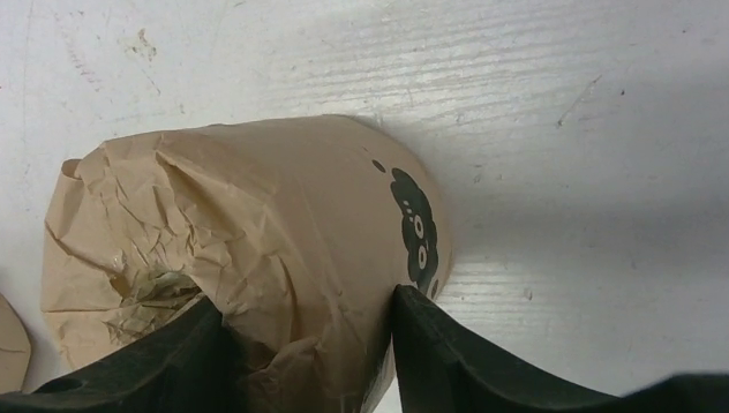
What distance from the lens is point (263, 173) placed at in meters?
0.11

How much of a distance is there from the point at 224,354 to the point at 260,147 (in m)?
0.05

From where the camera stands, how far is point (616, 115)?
18.5cm

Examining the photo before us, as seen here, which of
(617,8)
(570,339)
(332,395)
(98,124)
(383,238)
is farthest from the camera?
(98,124)

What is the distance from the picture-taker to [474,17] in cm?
19.5

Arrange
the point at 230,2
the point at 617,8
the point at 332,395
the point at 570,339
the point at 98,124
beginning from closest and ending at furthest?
the point at 332,395
the point at 617,8
the point at 570,339
the point at 230,2
the point at 98,124

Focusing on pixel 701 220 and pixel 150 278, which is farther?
pixel 701 220

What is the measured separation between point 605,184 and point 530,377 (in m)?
0.13

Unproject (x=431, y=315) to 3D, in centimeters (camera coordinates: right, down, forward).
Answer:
(1.5, 2.5, 11.4)

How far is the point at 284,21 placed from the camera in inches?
8.74

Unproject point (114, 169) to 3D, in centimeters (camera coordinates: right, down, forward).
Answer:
(-6.0, -0.9, 11.6)

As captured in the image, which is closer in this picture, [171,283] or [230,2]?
[171,283]

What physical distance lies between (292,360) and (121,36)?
22.3 centimetres

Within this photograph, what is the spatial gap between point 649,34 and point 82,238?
189 mm

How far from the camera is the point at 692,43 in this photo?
174 mm

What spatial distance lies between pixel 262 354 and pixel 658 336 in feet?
0.52

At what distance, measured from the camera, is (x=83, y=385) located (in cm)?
6.7

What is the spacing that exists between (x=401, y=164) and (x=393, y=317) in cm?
6.7

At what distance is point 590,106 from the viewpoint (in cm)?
18.7

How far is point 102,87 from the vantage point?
265mm

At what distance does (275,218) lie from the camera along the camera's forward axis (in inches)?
4.16

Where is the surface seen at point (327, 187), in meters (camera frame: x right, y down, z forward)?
(-0.010, -0.005, 0.125)
